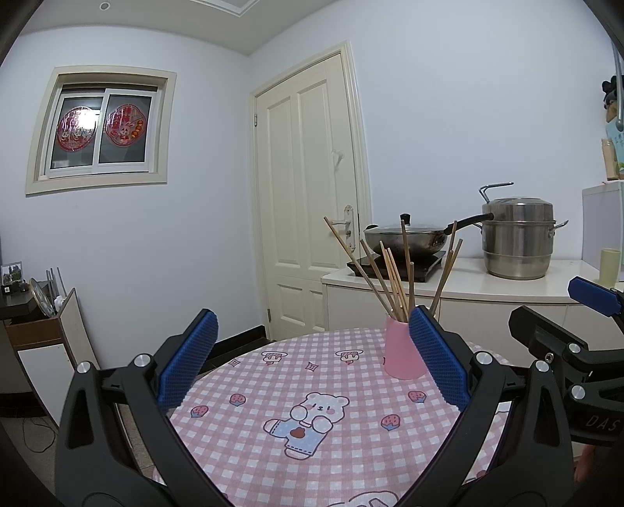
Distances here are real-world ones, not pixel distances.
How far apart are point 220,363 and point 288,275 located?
0.82m

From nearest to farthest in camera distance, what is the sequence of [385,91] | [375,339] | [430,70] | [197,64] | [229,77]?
1. [375,339]
2. [430,70]
3. [385,91]
4. [197,64]
5. [229,77]

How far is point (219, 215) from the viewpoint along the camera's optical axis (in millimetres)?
1612

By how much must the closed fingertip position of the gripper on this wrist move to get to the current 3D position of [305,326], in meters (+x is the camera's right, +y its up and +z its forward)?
(-0.056, -0.557, 1.469)

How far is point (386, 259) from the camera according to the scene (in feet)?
1.42

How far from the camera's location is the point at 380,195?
1.15m

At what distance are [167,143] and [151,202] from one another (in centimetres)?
41.2

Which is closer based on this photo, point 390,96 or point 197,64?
point 390,96

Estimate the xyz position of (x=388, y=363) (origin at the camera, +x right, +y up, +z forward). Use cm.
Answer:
(12.5, -20.6, 35.5)

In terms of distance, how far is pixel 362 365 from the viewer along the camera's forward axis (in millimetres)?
389

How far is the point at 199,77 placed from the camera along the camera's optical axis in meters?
1.39

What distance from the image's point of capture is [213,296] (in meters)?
1.57

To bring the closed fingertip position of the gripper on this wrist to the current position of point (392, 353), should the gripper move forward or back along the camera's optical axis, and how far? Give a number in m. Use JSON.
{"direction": "forward", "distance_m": 0.213}

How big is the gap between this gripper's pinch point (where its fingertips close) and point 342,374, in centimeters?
31.3

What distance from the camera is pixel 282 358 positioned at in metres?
0.43

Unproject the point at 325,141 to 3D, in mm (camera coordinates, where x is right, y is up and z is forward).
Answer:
(68, 570, 1317)

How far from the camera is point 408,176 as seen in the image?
1045 mm

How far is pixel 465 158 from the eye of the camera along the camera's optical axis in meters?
0.86

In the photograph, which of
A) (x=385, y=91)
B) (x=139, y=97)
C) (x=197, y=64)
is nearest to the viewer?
(x=385, y=91)

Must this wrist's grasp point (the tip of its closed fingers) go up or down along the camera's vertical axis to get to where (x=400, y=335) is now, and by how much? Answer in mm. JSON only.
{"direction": "down", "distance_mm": 109}

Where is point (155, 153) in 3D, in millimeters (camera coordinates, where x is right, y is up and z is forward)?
(-1051, 576, 1273)

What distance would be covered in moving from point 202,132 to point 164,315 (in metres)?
1.28

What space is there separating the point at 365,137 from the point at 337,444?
1.25 meters

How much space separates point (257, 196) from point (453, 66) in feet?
5.07

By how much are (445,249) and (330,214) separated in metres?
0.66

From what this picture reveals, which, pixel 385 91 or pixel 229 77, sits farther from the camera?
pixel 229 77
